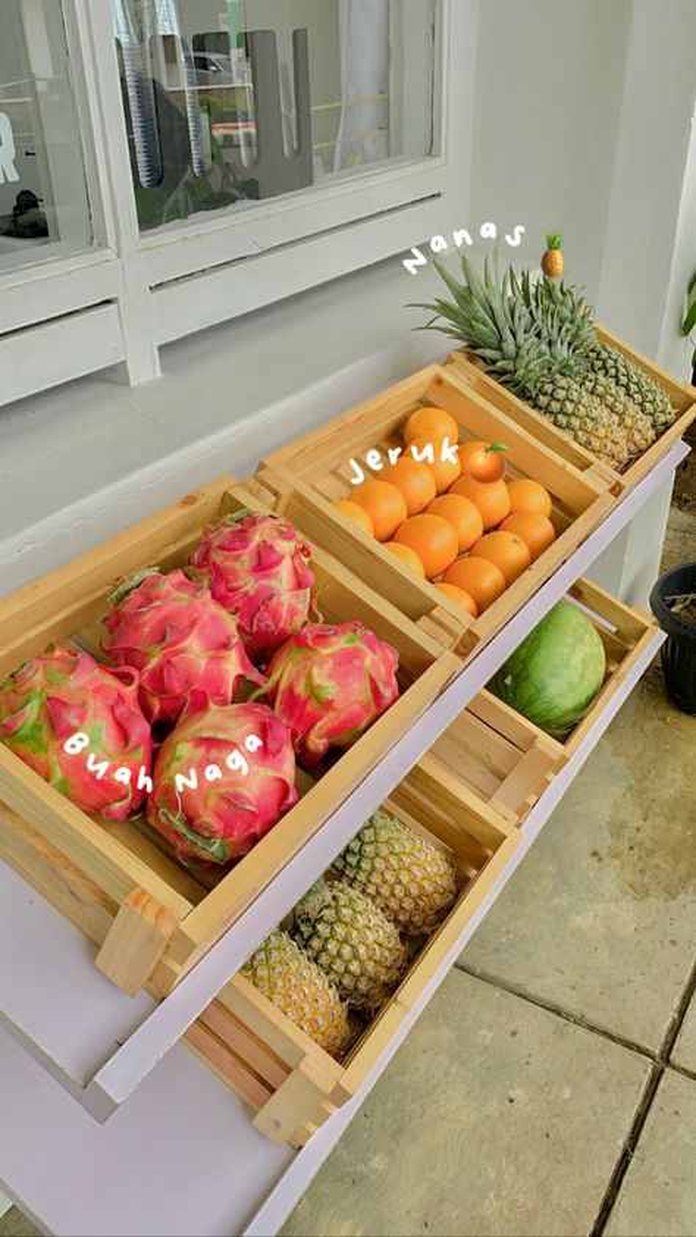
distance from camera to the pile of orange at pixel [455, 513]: 1.5 m
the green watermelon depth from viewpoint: 1.7 m
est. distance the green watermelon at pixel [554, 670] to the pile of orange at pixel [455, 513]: 0.3 m
